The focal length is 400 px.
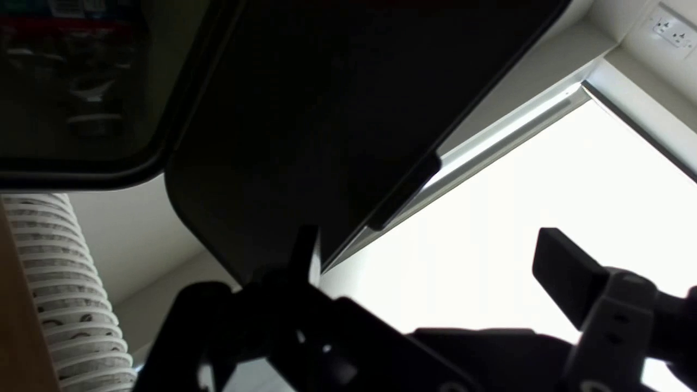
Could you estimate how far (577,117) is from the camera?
103.3cm

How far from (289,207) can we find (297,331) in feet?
0.34

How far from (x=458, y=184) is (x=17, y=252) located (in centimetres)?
89.5

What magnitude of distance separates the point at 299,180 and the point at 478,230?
83.8 centimetres

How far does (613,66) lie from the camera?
0.96 meters

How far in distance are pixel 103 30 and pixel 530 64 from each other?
3.098 ft

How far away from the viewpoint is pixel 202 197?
0.744 ft

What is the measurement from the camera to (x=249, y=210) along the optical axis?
0.21 m

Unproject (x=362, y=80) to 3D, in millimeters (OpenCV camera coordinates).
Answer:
(5, -49, 165)

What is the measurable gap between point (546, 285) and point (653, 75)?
106.6 centimetres

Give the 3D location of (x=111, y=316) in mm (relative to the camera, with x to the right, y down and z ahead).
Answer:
(-146, 72, 243)

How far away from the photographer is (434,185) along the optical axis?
951mm

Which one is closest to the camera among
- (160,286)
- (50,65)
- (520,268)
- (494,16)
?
(494,16)

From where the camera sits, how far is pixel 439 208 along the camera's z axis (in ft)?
3.19

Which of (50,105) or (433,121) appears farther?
(50,105)

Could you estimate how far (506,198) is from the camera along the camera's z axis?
3.210ft

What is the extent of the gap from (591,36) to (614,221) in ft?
1.47

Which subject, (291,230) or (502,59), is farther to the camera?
(291,230)

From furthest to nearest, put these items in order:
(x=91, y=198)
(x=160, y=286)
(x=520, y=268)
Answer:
(x=520, y=268), (x=160, y=286), (x=91, y=198)

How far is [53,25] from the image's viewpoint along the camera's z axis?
0.673ft

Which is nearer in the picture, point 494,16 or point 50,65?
point 494,16

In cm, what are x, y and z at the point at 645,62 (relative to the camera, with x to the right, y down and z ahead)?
(69.1, -31.7, 93.9)

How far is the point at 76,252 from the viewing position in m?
0.25
